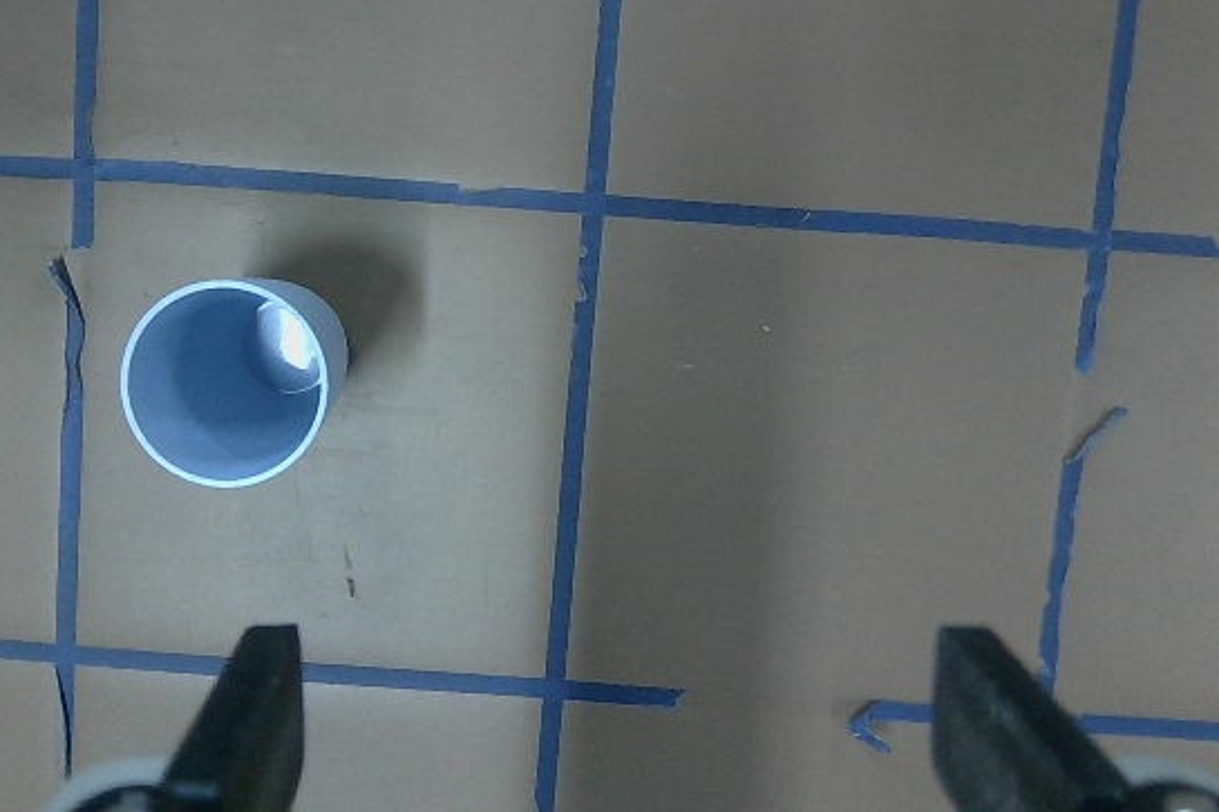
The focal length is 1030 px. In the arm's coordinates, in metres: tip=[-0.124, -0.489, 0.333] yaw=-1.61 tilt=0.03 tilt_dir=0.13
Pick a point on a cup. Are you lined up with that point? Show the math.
Cup: at (233, 365)
Spot straight below the gripper: (559, 344)
Gap right in the image ≈ -0.154 m
Gap up in the image ≈ -0.008 m
Image right, in the arm's axes = (cos(yaw), sin(yaw)) = (cos(-1.61), sin(-1.61)) = (-0.039, -0.999)
Image up, in the arm's axes = (-sin(yaw), cos(yaw)) = (0.999, -0.039)
Move = gap right * image right + gap up * image up = -0.154 * (-0.039, -0.999) + (-0.008) * (0.999, -0.039) = (-0.002, 0.154) m
Target = tip + move = (-0.124, -0.489) + (-0.002, 0.154) = (-0.126, -0.335) m
Distance to move = sqrt((-0.002)^2 + 0.154^2) = 0.154 m
Lined up (within 0.02 m)? 0.154 >= 0.02, so no
